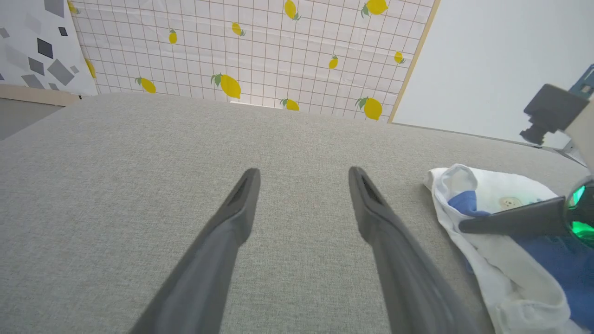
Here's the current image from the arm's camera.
Query: Distance from camera: which is greater, the spot at (468,86) or the spot at (283,126)?
Result: the spot at (468,86)
Query: Find the real distance, not the image one, between the spot at (283,126) and the spot at (468,86).
Result: 43.4 inches
Query: What's the distance from my viewpoint to the spot at (300,119)?
Result: 16.1 inches
Query: So how far away from us is the spot at (323,75) in this picture?
Result: 34.2 inches
Query: Depth of the spot at (396,95) from the viewer?
Result: 35.6 inches
Query: i need the depth for the spot at (448,232)
Result: 9.0 inches
Query: Report the depth value at the spot at (432,71).
Result: 39.5 inches
Query: I'd like to know the distance between the spot at (396,95) and the spot at (432,71).
Result: 10.7 inches
